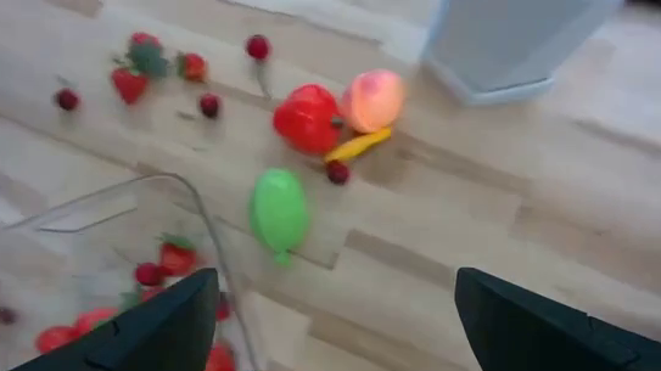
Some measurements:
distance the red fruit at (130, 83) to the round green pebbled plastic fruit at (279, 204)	20.8 cm
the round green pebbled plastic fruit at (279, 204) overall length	7.8 cm
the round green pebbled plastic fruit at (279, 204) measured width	4.7 cm
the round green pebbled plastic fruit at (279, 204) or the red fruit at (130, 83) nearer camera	the round green pebbled plastic fruit
